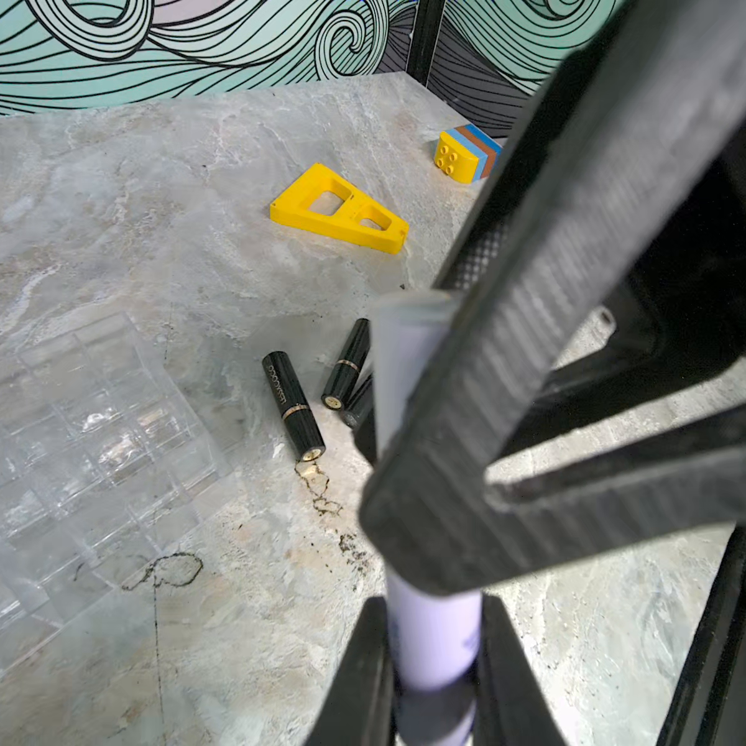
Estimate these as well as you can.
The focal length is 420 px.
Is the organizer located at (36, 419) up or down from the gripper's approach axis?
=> Down
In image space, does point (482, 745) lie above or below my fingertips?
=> Below
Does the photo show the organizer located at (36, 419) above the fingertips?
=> Yes
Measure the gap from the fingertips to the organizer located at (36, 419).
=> Roughly 29.7 cm
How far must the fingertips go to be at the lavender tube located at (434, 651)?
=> Roughly 3.4 cm
